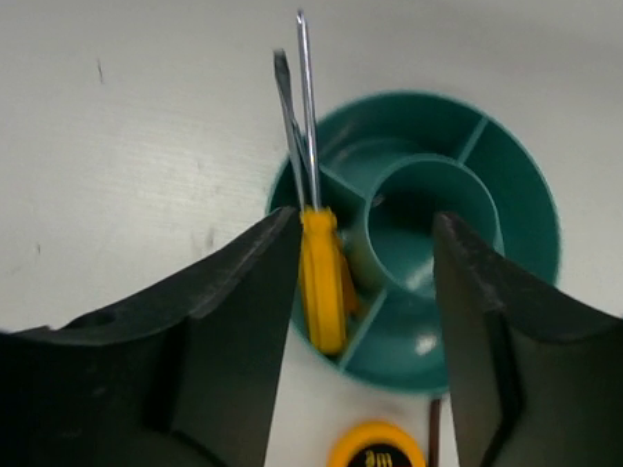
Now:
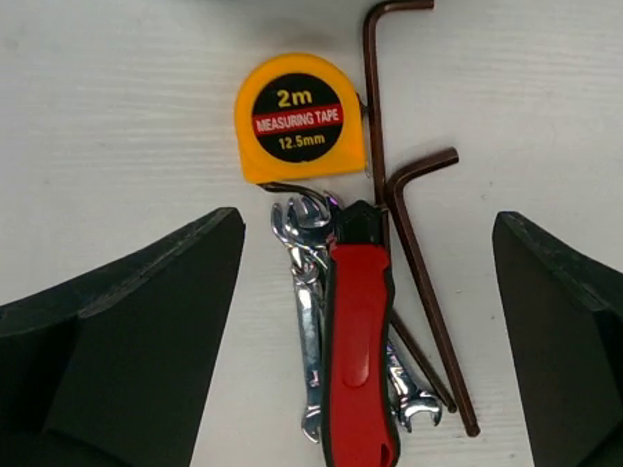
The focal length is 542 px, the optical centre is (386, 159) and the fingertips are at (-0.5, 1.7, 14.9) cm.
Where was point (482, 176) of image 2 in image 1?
out of view
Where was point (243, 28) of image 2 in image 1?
[343, 397]
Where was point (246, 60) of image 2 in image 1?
[341, 422]
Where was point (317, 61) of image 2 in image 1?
[398, 434]
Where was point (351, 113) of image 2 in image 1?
out of view
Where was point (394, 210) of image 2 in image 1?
out of view
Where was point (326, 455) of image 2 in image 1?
out of view
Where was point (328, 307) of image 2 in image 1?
out of view
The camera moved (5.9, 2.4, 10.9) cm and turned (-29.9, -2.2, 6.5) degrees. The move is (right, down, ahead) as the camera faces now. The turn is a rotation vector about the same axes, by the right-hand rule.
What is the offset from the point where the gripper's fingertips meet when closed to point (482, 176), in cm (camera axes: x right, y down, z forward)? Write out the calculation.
Same point in image 1: out of view, so can't triangulate
Depth by eye ≈ 27.7 cm
Right of the camera = (x - centre x) · depth / focal length = (482 - 386) · 27.7 / 542 = 4.9 cm
Down from the camera = (y - centre y) · depth / focal length = (176 - 159) · 27.7 / 542 = 0.9 cm
Offset = (right, down, depth) - fingertips = (4.9, 0.9, 27.7) - (-0.5, 1.7, 14.9) = (5.4, -0.8, 12.8) cm
Would closing now pinch that exact spot? no
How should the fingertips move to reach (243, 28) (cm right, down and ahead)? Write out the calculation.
Same point in image 1: (343, 397)
Lens distortion: small
Corrected for the turn = (343, 397) rotated by (29.9, 2.2, -6.5) degrees = (376, 102)
Disparity in x = 376 - 243 = 133 px
Pixels from centre = 376 - 386 = -10 px
Depth = (focal length · move right - pixels from centre · move ahead) / disparity = (542 · 5.9 - (-10) · 10.9) / 133 = (3197.8 - (-109)) / 133 = 3306.8 / 133 = 24.9 cm
Right of the camera = (x - centre x) · depth / focal length = (243 - 386) · 24.9 / 542 = -6.6 cm
Down from the camera = (y - centre y) · depth / focal length = (28 - 159) · 24.9 / 542 = -6.0 cm
Offset = (right, down, depth) - fingertips = (-6.6, -6.0, 24.9) - (-0.5, 1.7, 14.9) = (-6.1, -7.7, 10.0) cm
Would closing now pinch that exact spot? no
